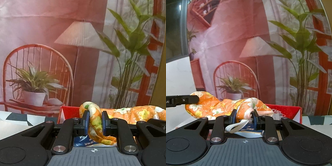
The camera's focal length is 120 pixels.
(1) Say the depth of the surface at x=76, y=116. Give it in centimeters. No need to be exact.
Solution: 41
(2) Given the surface at x=45, y=133 and the surface at x=80, y=20, return the one farther from the camera.
Solution: surface at x=80, y=20
(3) What is the distance between the camera and the surface at x=8, y=51 (centimeters)? No need to be exact.
Solution: 54
(4) How far is the surface at x=115, y=121 from where the picture was taken (centimeters)? No need to be exact.
Solution: 10
(5) Who is nearer to the camera, the surface at x=76, y=23 or the surface at x=47, y=115?
Solution: surface at x=76, y=23
(6) Could you tell me how far apart the surface at x=76, y=116 and the surface at x=47, y=115 really are (centimeters)? No need to be exact.
Solution: 34
